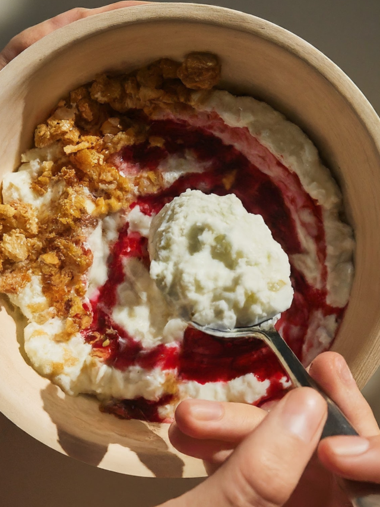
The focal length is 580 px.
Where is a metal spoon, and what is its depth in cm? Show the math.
Location: (288, 366)
Edge pixels: (191, 322), (357, 434)
Span in pixels = sqrt((357 - 191)^2 + (434 - 322)^2) = 200 px
True span: about 6.8 cm
Depth = focal length * true span / span in pixels = 580 * 6.8 / 200 = 19.7 cm
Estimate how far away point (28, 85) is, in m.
0.22
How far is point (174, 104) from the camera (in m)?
0.24
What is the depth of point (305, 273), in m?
0.25
